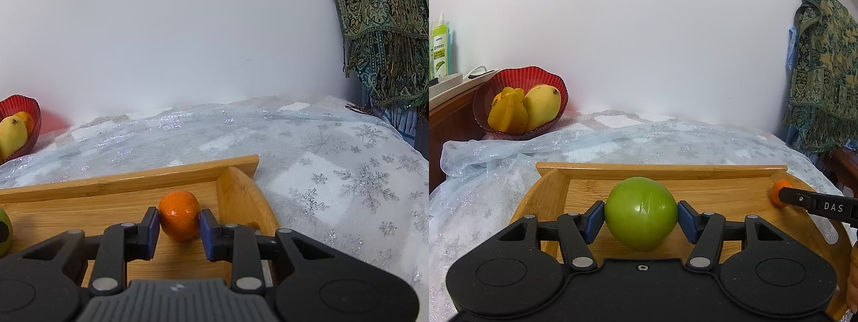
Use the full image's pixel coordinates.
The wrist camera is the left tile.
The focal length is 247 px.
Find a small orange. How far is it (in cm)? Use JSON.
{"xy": [180, 219], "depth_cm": 14.4}
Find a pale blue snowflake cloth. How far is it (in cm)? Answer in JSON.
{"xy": [346, 174], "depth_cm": 21.4}
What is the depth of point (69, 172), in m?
0.34
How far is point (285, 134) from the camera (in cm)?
31.4
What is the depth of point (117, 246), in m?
0.08
